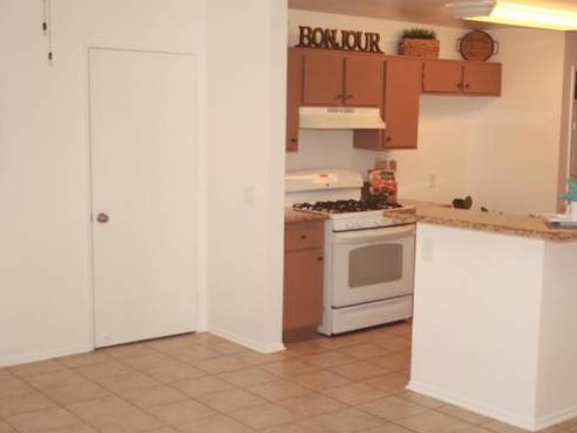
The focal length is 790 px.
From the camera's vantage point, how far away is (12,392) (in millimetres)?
4679

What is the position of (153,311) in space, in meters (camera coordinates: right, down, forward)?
(-0.96, 0.68, 5.74)

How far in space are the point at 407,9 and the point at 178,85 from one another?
1.82m

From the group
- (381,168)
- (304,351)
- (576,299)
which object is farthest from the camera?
(381,168)

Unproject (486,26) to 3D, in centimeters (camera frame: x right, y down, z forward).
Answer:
(178, -171, 702)

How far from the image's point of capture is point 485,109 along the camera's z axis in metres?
7.39

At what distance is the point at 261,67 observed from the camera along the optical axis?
5287 mm

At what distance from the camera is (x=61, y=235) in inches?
208

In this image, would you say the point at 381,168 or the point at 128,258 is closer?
the point at 128,258

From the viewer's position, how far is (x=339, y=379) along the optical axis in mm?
4923

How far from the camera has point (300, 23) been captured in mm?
6255

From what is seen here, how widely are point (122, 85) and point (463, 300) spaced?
8.86 feet

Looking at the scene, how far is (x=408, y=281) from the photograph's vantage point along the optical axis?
625cm

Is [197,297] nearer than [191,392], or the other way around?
[191,392]

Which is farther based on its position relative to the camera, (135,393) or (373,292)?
(373,292)

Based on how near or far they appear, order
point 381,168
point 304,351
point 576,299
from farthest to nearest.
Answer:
point 381,168 > point 304,351 > point 576,299

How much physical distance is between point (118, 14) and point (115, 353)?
228 cm

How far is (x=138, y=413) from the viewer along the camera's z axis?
4360 millimetres

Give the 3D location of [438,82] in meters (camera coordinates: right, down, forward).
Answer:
(1.30, -1.16, 6.76)

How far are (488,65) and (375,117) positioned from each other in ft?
4.93

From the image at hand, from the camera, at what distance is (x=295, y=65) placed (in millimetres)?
5809

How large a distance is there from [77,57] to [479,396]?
3284 mm

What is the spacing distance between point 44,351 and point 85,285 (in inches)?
19.6
